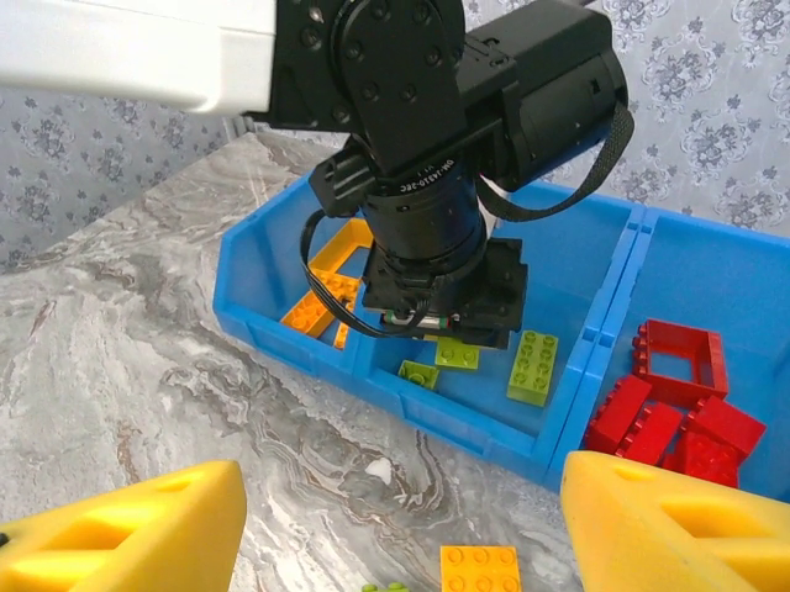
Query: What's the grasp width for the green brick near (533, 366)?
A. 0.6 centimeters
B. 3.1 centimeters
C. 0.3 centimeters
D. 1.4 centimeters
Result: B
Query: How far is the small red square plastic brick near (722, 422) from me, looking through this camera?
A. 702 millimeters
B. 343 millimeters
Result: B
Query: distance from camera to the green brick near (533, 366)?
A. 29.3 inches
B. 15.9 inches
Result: B
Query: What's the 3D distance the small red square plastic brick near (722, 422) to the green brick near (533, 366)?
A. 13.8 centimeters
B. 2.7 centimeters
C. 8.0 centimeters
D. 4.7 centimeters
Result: A
